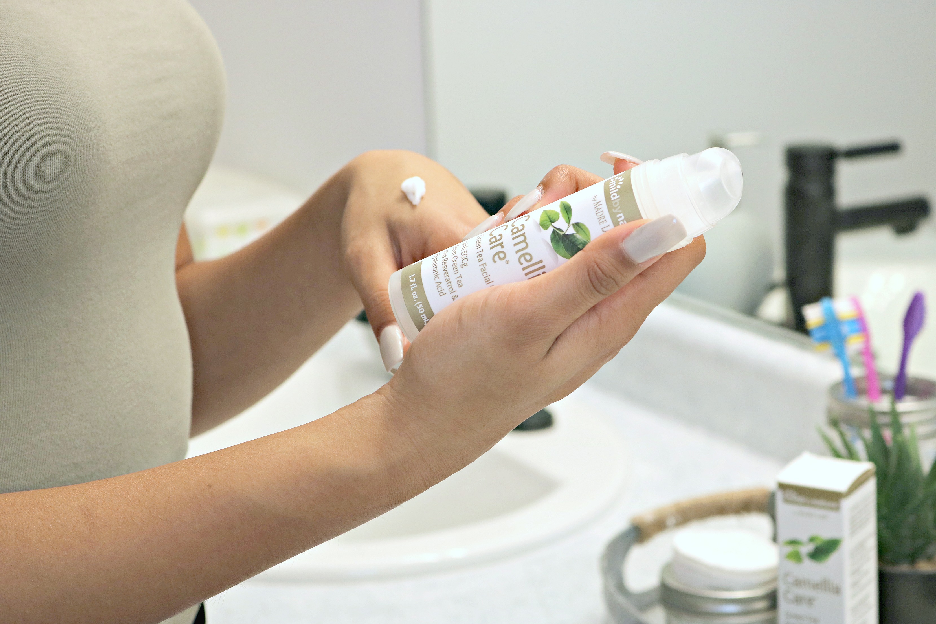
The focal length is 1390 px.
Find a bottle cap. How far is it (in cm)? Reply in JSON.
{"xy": [690, 188], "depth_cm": 54.1}
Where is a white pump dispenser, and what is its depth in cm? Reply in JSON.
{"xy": [570, 229], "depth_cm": 54.6}
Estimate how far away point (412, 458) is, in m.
0.523
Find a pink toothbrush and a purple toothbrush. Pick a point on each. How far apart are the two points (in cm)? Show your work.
Pink toothbrush: pixel (868, 356), depth ≈ 89.8 cm
Purple toothbrush: pixel (908, 340), depth ≈ 84.8 cm
Gap in the image plane ≈ 1.5 cm
Depth gap = 89.8 - 84.8 = 5.0 cm
Total distance = √(gap in the image plane² + depth gap²) = √(1.5² + 5.0²) = 5.2 cm
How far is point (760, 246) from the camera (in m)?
1.109
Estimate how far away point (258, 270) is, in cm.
69.7
